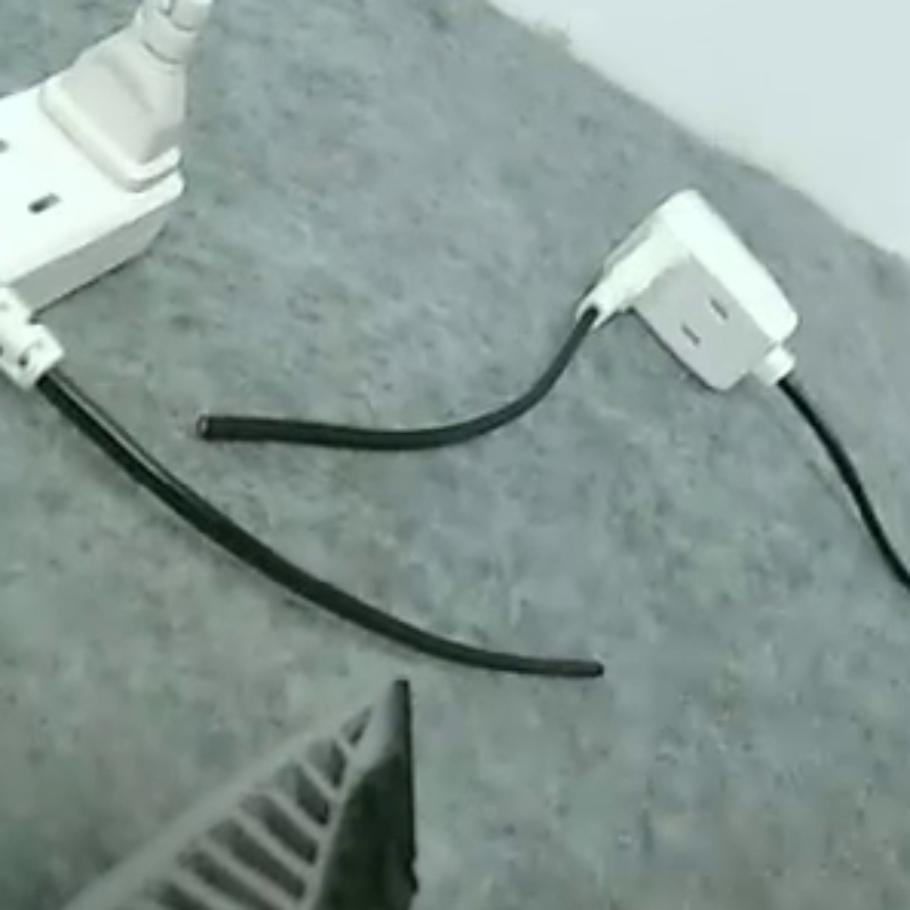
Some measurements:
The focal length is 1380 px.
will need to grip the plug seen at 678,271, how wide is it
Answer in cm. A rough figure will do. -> approximately 3 cm
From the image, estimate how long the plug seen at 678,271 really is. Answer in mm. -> approximately 51 mm
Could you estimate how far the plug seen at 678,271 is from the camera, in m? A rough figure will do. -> approximately 0.37 m
